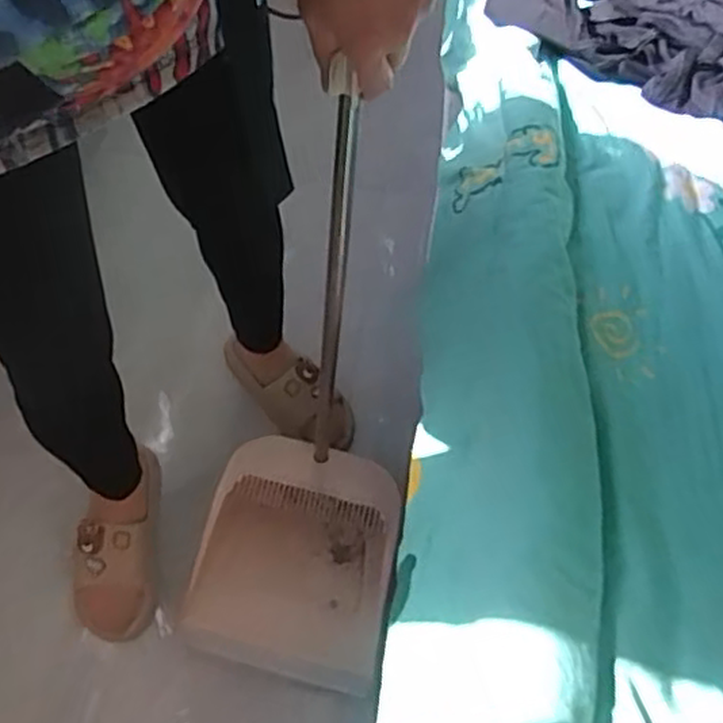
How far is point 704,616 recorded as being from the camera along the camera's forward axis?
23.14 inches

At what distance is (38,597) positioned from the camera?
4.205 feet

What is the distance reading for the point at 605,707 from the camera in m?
0.548

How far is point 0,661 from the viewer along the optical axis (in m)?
1.231

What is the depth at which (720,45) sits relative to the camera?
865 millimetres

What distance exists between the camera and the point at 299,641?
1.081 meters

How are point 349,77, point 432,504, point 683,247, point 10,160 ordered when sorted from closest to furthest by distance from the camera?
point 349,77
point 10,160
point 432,504
point 683,247

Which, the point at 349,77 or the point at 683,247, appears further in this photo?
the point at 683,247

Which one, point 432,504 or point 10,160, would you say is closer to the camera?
point 10,160

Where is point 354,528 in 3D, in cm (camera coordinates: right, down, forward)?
(-1.6, 23.5, 113.3)

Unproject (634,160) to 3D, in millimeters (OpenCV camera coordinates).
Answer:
(283, -214, 798)

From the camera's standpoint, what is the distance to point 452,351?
2.399 ft

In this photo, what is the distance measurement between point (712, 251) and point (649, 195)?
0.269ft

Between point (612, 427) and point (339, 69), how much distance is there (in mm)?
361

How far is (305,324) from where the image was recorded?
3.966 ft

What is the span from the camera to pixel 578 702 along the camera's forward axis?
53.2 centimetres

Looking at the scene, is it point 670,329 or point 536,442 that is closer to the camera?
point 536,442

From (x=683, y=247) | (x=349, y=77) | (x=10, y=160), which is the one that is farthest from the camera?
(x=683, y=247)

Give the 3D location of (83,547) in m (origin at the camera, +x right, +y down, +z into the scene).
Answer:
(-0.391, 0.255, 1.064)

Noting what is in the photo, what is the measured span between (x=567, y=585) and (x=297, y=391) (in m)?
0.683

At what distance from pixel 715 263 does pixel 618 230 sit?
9.3cm

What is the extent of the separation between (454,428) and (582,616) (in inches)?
7.07

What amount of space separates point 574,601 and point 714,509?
0.156 m
